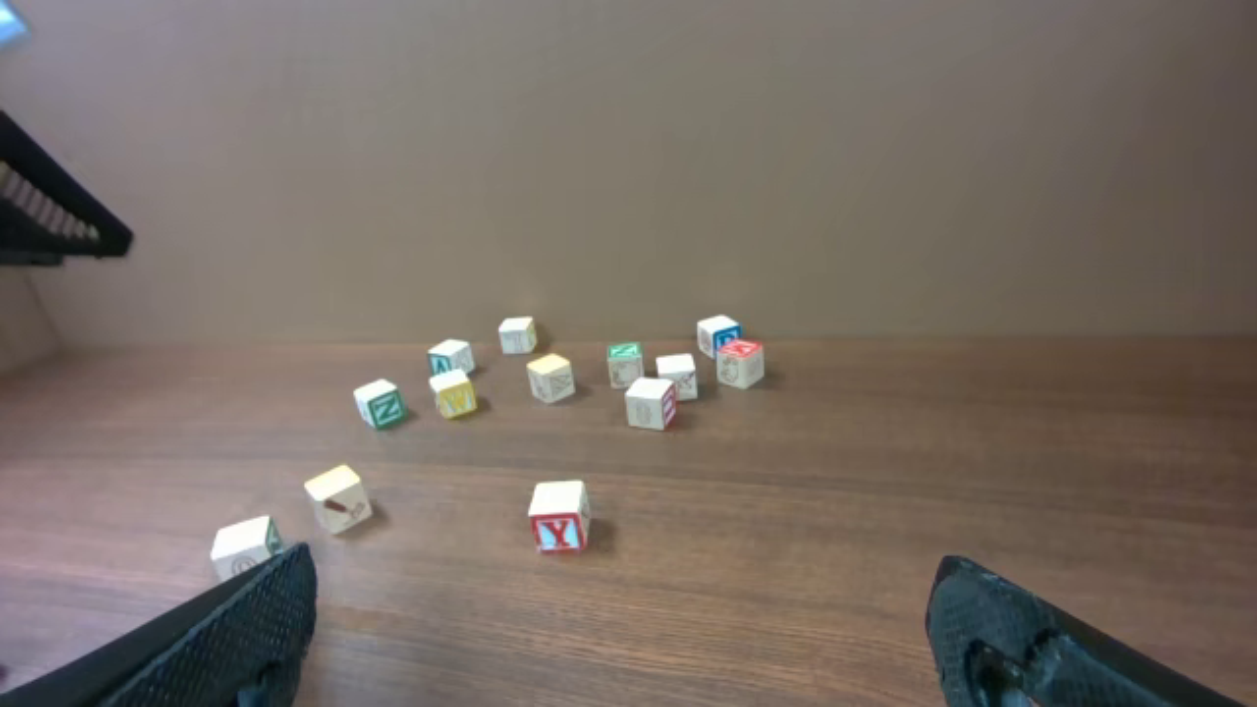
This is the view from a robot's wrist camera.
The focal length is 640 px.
Prompt: Please check if the cube at (560, 501)'s width goes beyond 70 millimetres. (Y/N)
Response: N

